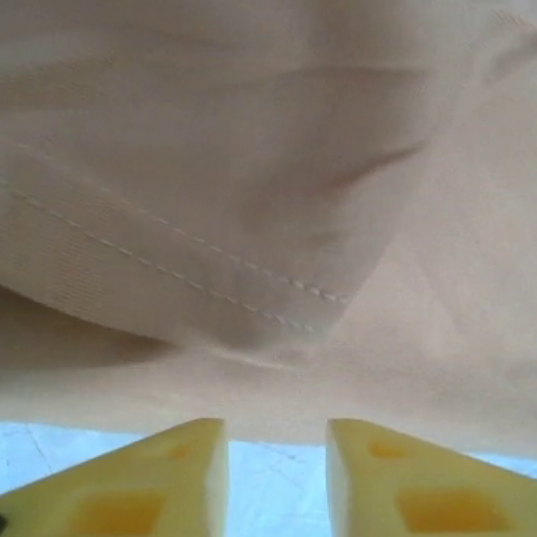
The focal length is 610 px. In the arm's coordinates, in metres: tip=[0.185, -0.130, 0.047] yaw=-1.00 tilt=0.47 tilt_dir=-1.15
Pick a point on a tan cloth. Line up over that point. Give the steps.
Tan cloth: pixel (252, 110)
Where the gripper would land: (212, 347)
Offset right in the image ≈ 0.011 m
Offset up in the image ≈ 0.043 m
Image right, in the arm's axes = (cos(yaw), sin(yaw)) = (cos(-1.00), sin(-1.00)) = (0.540, -0.841)
Image up, in the arm's axes = (-sin(yaw), cos(yaw)) = (0.841, 0.540)
Move = offset right * image right + offset up * image up = 0.011 * (0.540, -0.841) + 0.043 * (0.841, 0.540) = (0.042, 0.014) m
New position = tip + move = (0.185, -0.130) + (0.042, 0.014) = (0.227, -0.116) m
Length of the move = sqrt(0.042^2 + 0.014^2) = 0.044 m
Already lined up (within 0.02 m)? 0.044 >= 0.02, so no
